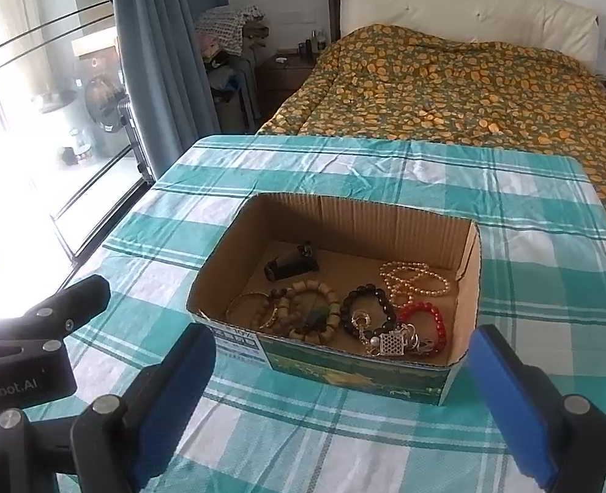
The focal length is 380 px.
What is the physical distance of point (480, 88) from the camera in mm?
1650

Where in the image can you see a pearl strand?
[415, 278]

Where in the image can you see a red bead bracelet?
[427,319]

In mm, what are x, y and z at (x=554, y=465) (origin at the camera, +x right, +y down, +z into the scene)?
(58, 54, 63)

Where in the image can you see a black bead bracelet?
(369, 310)

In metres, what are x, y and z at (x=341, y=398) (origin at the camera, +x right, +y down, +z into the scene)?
(0.039, 0.162, 0.377)

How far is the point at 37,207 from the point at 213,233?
4.839ft

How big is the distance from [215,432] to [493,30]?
2.353 m

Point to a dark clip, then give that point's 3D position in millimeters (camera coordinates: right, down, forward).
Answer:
(292, 266), at (-13, 25, 484)

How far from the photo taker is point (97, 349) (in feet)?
1.489

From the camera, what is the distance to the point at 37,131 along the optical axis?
2352 millimetres

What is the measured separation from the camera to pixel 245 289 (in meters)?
0.501

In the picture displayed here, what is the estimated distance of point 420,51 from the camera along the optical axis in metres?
1.819

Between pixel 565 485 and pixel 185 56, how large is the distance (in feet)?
6.987

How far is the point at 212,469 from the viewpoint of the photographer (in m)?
0.330

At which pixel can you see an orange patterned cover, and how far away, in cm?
(501, 93), 160.3 cm

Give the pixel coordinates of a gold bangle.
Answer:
(253, 310)

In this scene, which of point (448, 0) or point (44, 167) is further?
point (44, 167)

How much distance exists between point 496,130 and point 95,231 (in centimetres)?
207.4

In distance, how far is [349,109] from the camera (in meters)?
1.601

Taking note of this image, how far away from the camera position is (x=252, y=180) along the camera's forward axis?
707 millimetres

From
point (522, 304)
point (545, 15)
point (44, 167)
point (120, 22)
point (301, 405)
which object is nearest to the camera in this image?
point (301, 405)

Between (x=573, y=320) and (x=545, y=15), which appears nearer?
(x=573, y=320)
